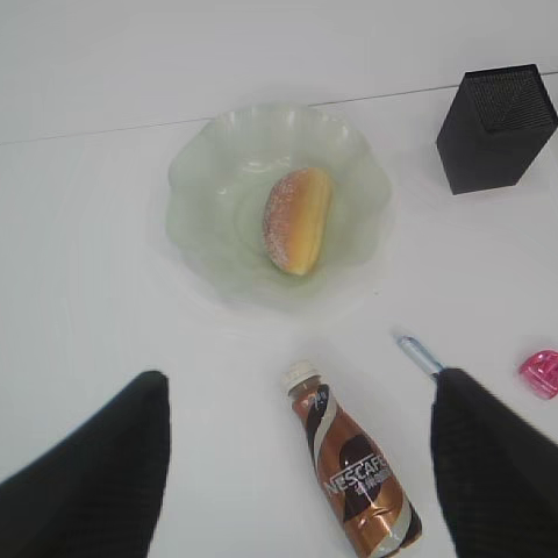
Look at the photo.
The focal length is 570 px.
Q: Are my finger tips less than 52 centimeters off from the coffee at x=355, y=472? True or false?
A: true
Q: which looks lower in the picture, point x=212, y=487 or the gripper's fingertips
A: point x=212, y=487
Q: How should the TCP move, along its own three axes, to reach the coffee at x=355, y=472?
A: right by 4.6 centimeters, down by 24.6 centimeters and forward by 26.2 centimeters
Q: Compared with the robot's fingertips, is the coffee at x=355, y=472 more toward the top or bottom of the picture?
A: bottom
